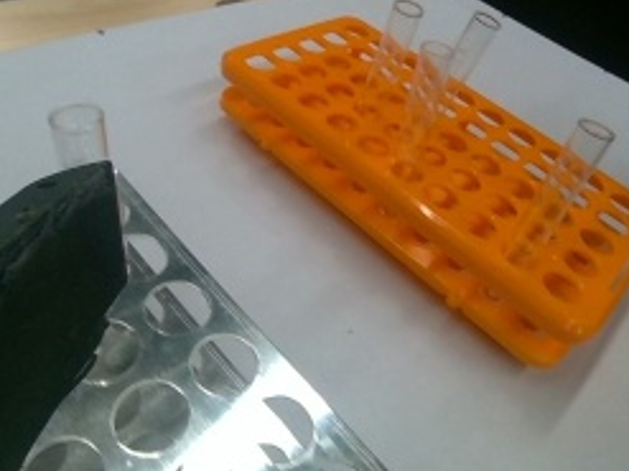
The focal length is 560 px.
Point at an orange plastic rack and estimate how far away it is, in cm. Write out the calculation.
Pixel: (439, 207)
Endpoints: (226, 52), (617, 301)
Size in pixels = sqrt((617 - 226)^2 + (301 - 52)^2) = 464 px
Real size: about 24.2 cm
Depth = focal length * real size / size in pixels = 560 * 24.2 / 464 = 29.2 cm
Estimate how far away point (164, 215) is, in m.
0.286
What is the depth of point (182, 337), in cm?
15.8
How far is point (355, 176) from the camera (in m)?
0.283
